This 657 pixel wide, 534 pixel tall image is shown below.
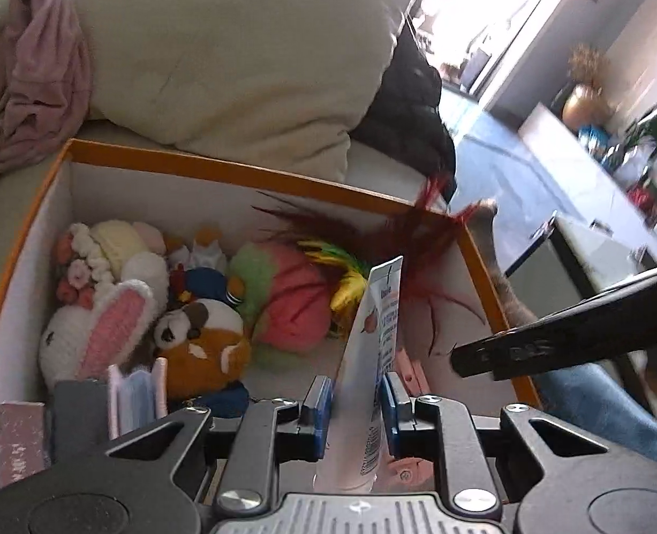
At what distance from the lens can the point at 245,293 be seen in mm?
248

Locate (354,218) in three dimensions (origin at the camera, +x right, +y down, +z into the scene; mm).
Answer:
(18, -35, 287)

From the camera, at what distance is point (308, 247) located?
0.844 ft

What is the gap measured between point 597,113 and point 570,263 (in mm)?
1935

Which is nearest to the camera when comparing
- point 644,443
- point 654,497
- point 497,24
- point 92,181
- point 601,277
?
point 654,497

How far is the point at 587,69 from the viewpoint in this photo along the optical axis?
1888 millimetres

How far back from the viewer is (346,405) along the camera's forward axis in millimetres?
130

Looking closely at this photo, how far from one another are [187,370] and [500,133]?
2588 mm

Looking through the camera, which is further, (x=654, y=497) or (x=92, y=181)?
(x=92, y=181)

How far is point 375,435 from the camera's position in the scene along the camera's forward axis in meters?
0.13

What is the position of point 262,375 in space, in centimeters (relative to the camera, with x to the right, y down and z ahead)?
(-4.7, 7.5, 27.2)

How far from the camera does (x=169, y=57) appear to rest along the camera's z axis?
0.36m

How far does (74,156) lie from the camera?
7.82 inches

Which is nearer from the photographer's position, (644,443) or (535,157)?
(644,443)

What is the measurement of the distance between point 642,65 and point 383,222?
2.65 metres

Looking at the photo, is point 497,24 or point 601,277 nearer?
point 601,277

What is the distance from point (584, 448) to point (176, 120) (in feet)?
1.38

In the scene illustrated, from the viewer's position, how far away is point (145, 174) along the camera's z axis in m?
0.22

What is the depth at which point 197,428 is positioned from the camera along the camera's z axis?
8.4 cm

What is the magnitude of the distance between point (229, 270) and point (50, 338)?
0.12 metres

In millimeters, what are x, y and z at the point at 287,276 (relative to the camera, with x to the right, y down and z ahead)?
(-26, 6, 250)

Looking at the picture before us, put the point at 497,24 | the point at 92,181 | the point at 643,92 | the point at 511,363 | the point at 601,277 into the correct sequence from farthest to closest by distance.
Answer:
1. the point at 497,24
2. the point at 643,92
3. the point at 601,277
4. the point at 92,181
5. the point at 511,363
